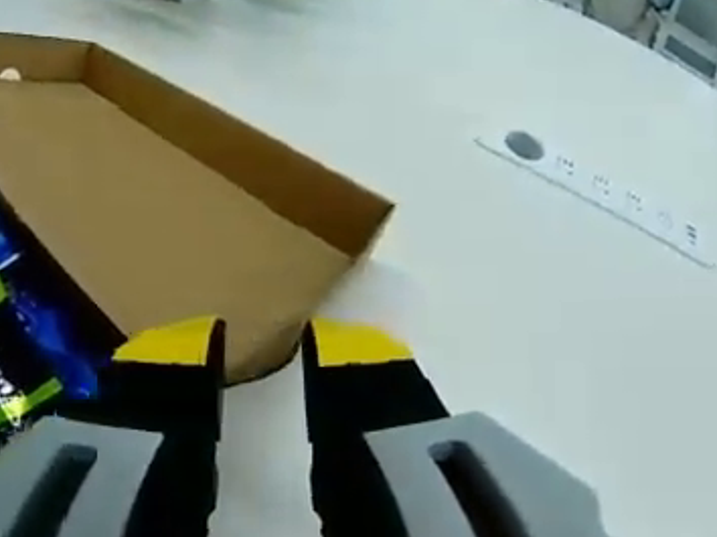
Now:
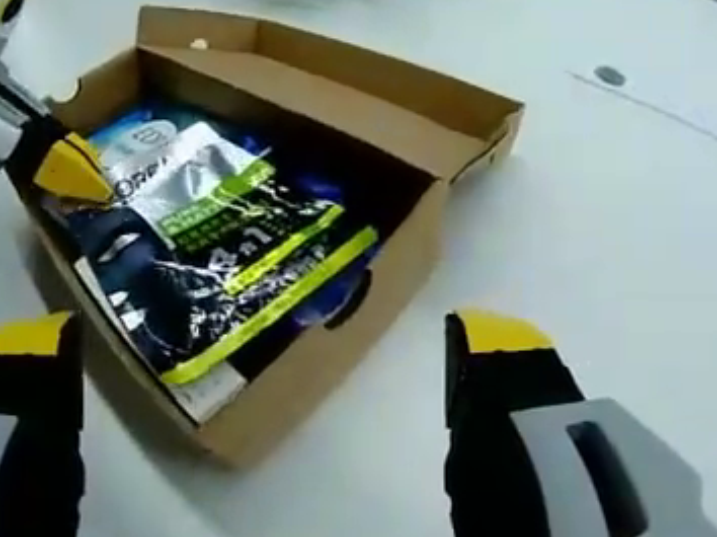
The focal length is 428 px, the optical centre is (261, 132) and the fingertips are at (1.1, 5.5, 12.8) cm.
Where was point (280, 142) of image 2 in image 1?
[33, 247]
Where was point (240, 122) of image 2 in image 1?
[5, 204]
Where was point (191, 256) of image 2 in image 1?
out of view
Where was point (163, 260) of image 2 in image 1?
out of view
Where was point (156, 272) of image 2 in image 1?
out of view
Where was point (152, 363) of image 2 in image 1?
out of view
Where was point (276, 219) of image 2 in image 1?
out of view
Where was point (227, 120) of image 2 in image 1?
out of view
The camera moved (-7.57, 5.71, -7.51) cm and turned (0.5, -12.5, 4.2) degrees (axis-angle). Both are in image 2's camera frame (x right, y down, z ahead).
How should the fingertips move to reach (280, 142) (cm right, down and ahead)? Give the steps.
Match in image 1: (33, 247)
Lens distortion: too large to triangulate
Depth ≈ 26.8 cm
Right of the camera = (x - centre x) × depth / focal length = (280 - 261) × 26.8 / 428 = 1.2 cm
Down from the camera = (y - centre y) × depth / focal length = (142 - 132) × 26.8 / 428 = 0.6 cm
Offset = (right, down, depth) - fingertips = (1.2, 0.6, 26.8) - (1.1, 5.5, 12.8) = (0.1, -4.9, 14.0) cm
Between the fingers? no
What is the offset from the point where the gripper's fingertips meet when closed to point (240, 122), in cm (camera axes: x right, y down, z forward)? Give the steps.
Match in image 1: (5, 204)
Lens distortion: too large to triangulate
Depth ≈ 29.4 cm
Right of the camera = (x - centre x) × depth / focal length = (240 - 261) × 29.4 / 428 = -1.4 cm
Down from the camera = (y - centre y) × depth / focal length = (122 - 132) × 29.4 / 428 = -0.7 cm
Offset = (right, down, depth) - fingertips = (-1.4, -0.7, 29.4) - (1.1, 5.5, 12.8) = (-2.5, -6.2, 16.6) cm
Between the fingers? no
